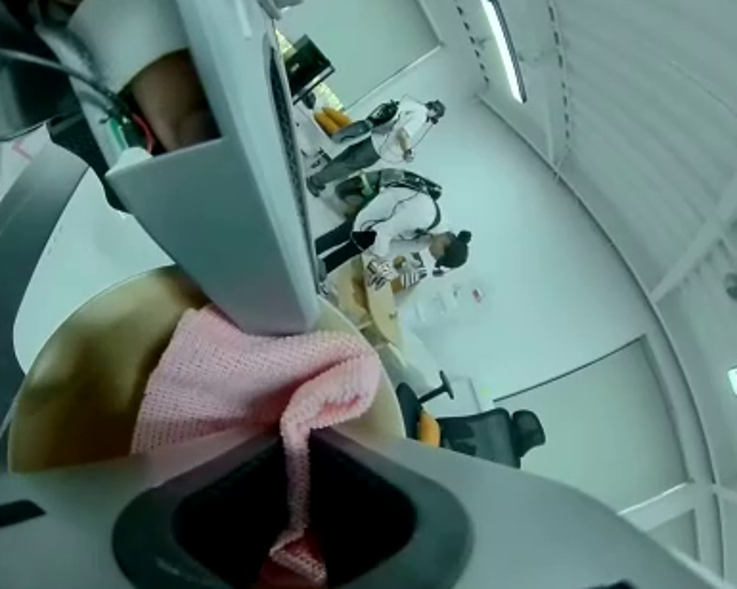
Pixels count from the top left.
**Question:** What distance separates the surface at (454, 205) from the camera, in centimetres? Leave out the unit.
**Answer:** 363.3

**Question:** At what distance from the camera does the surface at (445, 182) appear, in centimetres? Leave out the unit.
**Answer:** 375.6

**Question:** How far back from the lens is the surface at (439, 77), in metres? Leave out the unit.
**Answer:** 3.586

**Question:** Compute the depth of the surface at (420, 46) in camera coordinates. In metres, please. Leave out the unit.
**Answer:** 3.223

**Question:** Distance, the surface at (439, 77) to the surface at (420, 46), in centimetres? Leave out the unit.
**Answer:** 52.5

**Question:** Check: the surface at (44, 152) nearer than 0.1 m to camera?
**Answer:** no

